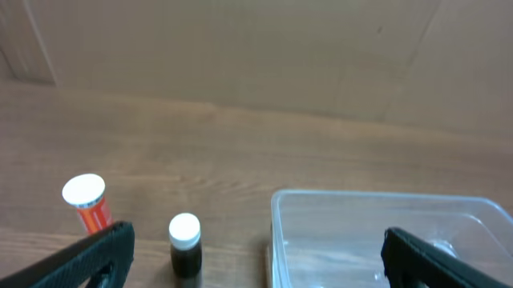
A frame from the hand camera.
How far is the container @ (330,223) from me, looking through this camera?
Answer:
~0.367 m
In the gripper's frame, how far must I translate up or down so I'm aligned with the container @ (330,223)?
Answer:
0.190 m down
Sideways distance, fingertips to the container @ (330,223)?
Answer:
0.103 m to the right
